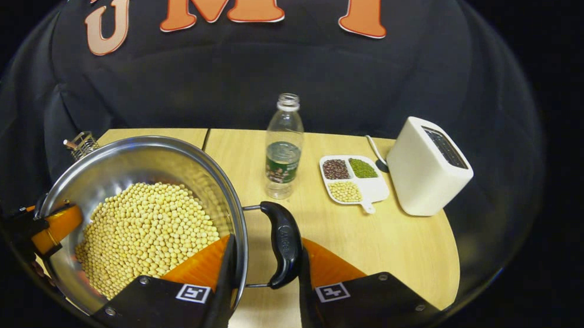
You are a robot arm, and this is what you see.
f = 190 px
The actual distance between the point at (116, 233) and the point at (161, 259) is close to 74 millimeters.
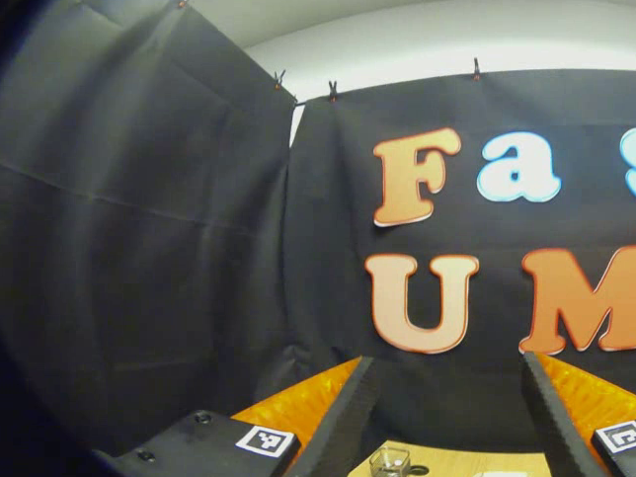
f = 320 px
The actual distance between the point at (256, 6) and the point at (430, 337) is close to 2915 millimeters.
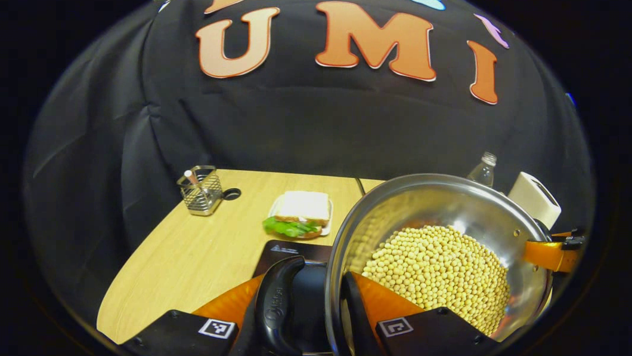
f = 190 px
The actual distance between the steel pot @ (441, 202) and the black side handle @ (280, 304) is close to 216 millimeters.
